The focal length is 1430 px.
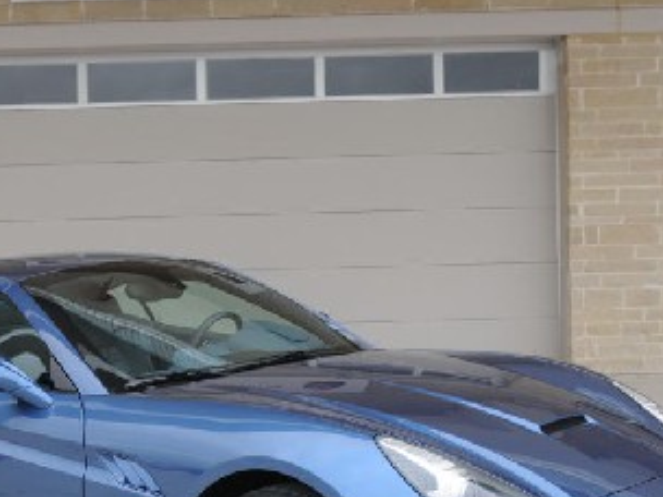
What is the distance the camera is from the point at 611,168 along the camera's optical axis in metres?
11.7

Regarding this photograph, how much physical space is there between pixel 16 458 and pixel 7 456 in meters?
0.04

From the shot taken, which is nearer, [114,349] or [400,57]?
[114,349]

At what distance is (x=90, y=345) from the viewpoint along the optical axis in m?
4.56

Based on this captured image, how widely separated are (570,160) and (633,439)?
24.7 feet

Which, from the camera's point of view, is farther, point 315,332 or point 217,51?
point 217,51

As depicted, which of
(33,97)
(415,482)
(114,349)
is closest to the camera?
(415,482)

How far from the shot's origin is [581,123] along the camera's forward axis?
38.2 ft

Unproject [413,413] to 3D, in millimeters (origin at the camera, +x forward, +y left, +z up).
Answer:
(4018, -228, -461)

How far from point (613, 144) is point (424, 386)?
25.2 ft

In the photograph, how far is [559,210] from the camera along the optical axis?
39.0 ft

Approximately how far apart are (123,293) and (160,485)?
1.09 m

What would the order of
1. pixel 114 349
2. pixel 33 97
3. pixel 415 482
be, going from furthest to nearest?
pixel 33 97, pixel 114 349, pixel 415 482

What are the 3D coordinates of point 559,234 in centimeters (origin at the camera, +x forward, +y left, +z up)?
(1189, -186, 11)

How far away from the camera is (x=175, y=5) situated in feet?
37.3

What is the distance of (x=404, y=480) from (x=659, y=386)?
7621 millimetres

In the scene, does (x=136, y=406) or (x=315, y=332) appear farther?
(x=315, y=332)

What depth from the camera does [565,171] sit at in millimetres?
11745

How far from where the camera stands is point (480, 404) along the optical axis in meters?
4.21

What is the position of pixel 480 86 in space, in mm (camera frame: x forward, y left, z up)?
(11891, -1216, 1328)

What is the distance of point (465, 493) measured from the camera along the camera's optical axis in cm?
368

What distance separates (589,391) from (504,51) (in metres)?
7.51

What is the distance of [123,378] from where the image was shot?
4.41 meters
